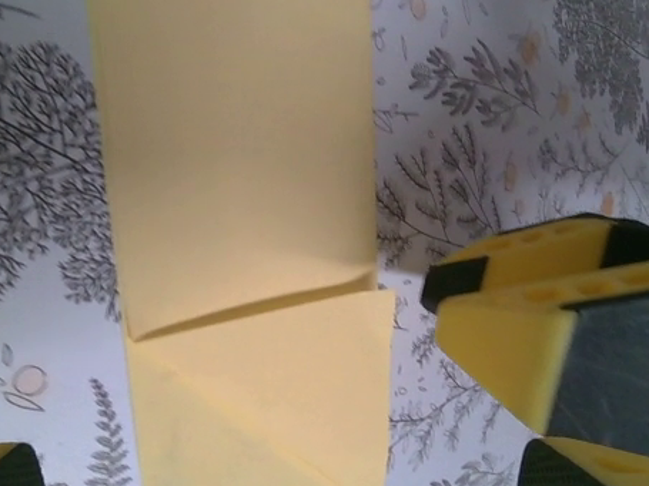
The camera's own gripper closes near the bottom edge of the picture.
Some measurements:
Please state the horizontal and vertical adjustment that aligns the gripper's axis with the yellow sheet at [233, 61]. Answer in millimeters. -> It's 13 mm to the left and 54 mm up.
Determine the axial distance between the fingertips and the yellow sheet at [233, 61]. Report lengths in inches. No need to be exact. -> Around 4 in to go.
